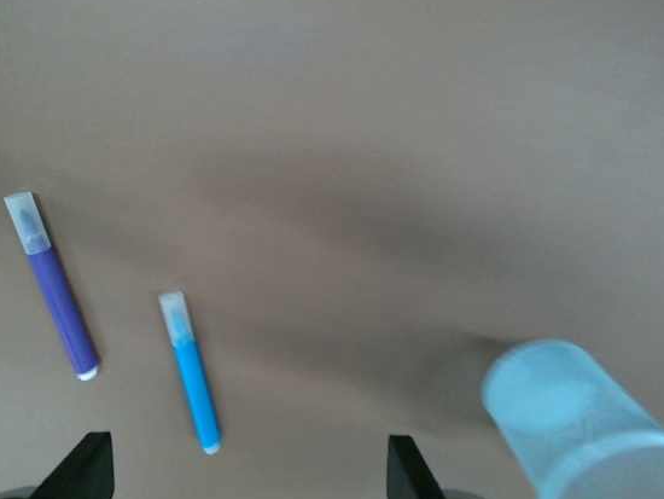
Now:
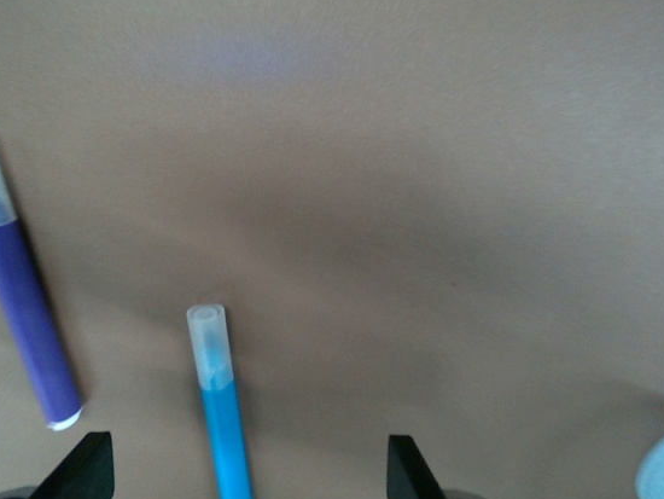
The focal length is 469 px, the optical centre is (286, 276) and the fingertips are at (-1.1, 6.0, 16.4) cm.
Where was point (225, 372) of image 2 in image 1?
[186, 334]
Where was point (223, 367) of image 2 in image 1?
[185, 331]
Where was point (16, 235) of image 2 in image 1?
[51, 256]
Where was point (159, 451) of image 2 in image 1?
[152, 392]
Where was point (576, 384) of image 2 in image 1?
[423, 333]
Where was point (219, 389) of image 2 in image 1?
[184, 346]
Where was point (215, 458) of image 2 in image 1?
[188, 397]
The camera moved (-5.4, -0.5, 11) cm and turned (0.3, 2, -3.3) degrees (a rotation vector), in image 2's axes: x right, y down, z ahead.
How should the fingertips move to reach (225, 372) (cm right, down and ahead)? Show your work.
In image 1: (186, 334)
Lens distortion: small
Without the rotation = (186, 334) rotated by (-0.3, -2, 3.3) degrees = (165, 331)
Parallax in x = 165 - 225 = -60 px
Pixels from centre = 165 - 286 = -121 px
Depth = (focal length * move right - pixels from centre * move ahead) / parallax = (469 * (-5.4) - (-121) * 11) / (-60) = (-2532.6 - (-1331)) / (-60) = -1201.6 / (-60) = 20.0 cm
Right of the camera = (x - centre x) * depth / focal length = (225 - 286) * 20.0 / 469 = -2.6 cm
Down from the camera = (y - centre y) * depth / focal length = (372 - 276) * 20.0 / 469 = 4.1 cm
Offset = (right, down, depth) - fingertips = (-2.6, 4.1, 20.0) - (-1.1, 6.0, 16.4) = (-1.5, -1.9, 3.6) cm
Between the fingers? no
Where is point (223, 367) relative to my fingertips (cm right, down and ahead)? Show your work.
In image 1: (185, 331)
Lens distortion: small
Without the rotation = (185, 331) rotated by (-0.3, -2, 3.3) degrees = (165, 328)
Parallax in x = 165 - 223 = -58 px
Pixels from centre = 165 - 286 = -121 px
Depth = (focal length * move right - pixels from centre * move ahead) / parallax = (469 * (-5.4) - (-121) * 11) / (-58) = (-2532.6 - (-1331)) / (-58) = -1201.6 / (-58) = 20.7 cm
Right of the camera = (x - centre x) * depth / focal length = (223 - 286) * 20.7 / 469 = -2.8 cm
Down from the camera = (y - centre y) * depth / focal length = (367 - 276) * 20.7 / 469 = 4.0 cm
Offset = (right, down, depth) - fingertips = (-2.8, 4.0, 20.7) - (-1.1, 6.0, 16.4) = (-1.7, -2.0, 4.3) cm
Between the fingers? no
